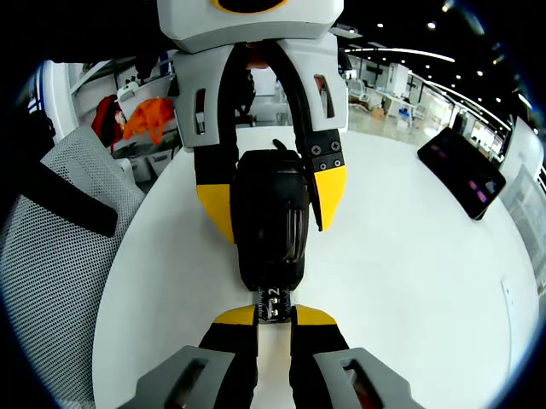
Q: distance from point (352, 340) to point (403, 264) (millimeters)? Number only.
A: 97
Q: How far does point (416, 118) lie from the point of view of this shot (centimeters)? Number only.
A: 289.2
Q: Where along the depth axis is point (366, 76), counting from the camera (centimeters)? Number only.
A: 354.1
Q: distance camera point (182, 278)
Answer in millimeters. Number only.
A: 145
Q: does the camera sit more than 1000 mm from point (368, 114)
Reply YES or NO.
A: YES
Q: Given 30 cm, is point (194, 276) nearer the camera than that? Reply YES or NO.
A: YES
